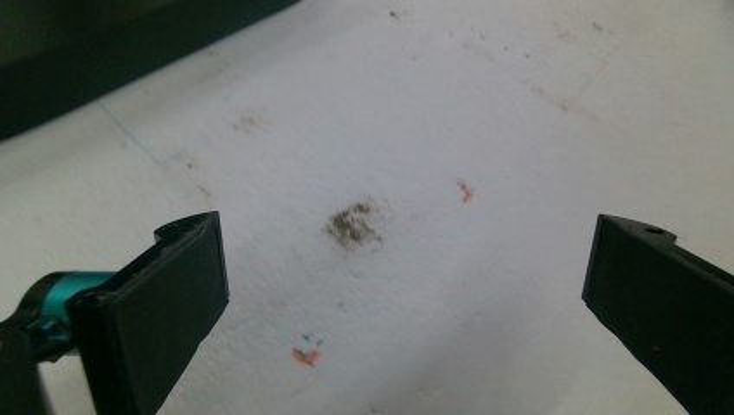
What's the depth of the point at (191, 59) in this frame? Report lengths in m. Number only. 0.197
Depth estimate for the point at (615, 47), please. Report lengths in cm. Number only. 25.1
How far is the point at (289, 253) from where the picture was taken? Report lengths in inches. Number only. 5.8
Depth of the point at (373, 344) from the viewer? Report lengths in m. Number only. 0.134
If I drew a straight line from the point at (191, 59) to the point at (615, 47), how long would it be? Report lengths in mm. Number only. 267
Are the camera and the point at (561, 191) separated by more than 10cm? yes
